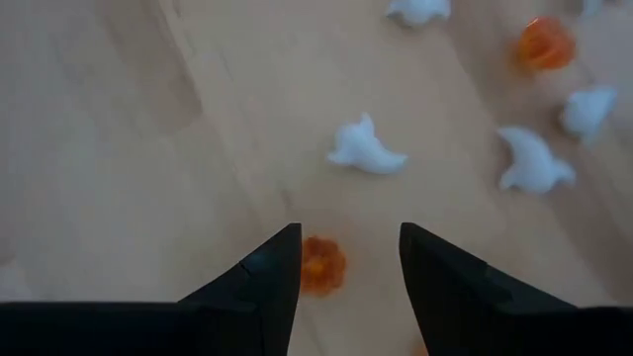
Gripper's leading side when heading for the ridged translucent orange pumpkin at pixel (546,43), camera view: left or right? right
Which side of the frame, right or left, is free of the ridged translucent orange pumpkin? left
